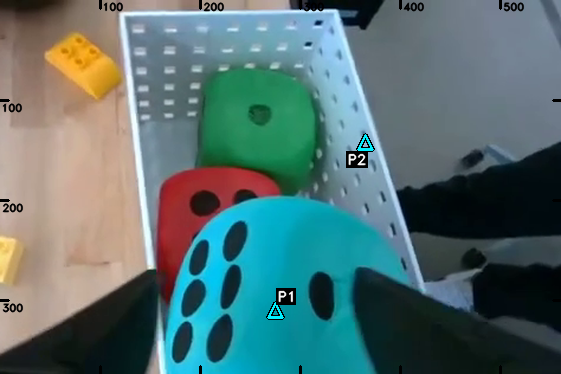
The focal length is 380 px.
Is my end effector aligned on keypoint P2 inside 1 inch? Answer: no
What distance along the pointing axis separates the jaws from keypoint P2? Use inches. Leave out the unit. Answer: 5.4
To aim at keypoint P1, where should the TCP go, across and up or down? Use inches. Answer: right: 0.2 / down: 0.5
